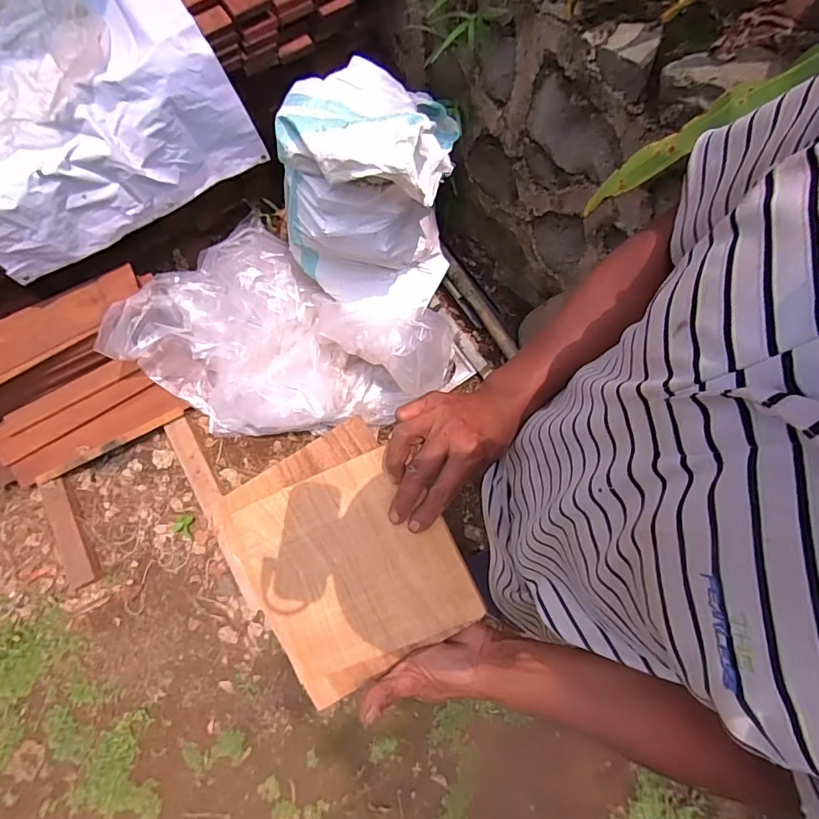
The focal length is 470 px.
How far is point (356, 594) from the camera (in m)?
0.430
